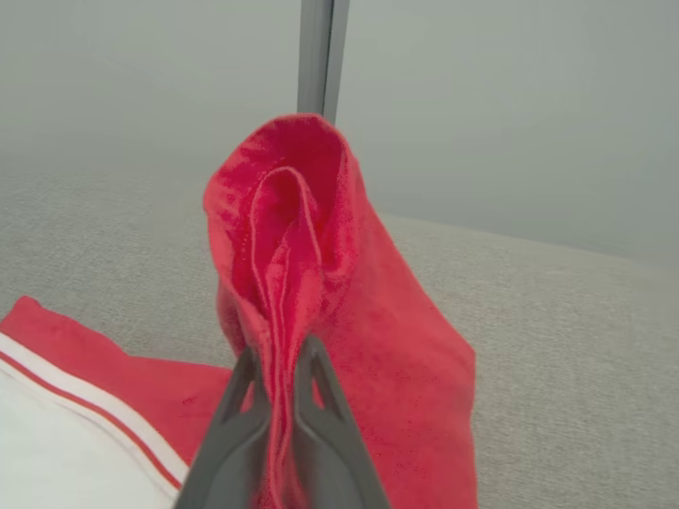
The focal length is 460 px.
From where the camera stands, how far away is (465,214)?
27.76 inches

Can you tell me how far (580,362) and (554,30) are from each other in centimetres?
40.4

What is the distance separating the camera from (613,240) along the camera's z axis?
2.234 feet

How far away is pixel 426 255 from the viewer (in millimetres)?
377

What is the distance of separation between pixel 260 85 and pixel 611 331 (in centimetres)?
52.7

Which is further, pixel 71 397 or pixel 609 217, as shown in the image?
pixel 609 217

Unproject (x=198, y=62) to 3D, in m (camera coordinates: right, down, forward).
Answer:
(-0.200, -0.270, 0.659)

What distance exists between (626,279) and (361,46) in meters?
0.398

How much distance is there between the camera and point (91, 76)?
27.35 inches

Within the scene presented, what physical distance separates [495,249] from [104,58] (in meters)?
0.618

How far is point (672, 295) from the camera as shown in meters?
0.384

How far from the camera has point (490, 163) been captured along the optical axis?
0.655m

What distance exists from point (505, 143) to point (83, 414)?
1.918 feet

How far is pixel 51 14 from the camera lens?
25.49 inches

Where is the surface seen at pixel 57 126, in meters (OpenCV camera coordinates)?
(-0.483, -0.222, 0.759)

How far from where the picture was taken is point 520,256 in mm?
399

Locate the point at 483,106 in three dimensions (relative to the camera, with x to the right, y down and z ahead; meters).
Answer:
(0.172, -0.179, 0.616)

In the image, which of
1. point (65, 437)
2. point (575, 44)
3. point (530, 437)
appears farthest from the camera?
point (575, 44)

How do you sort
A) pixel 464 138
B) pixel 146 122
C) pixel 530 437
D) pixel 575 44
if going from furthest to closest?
pixel 146 122, pixel 464 138, pixel 575 44, pixel 530 437

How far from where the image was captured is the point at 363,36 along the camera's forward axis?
0.597 meters

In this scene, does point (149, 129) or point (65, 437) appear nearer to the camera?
point (65, 437)

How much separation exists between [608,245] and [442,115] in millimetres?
290

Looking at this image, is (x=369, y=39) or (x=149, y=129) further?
(x=149, y=129)
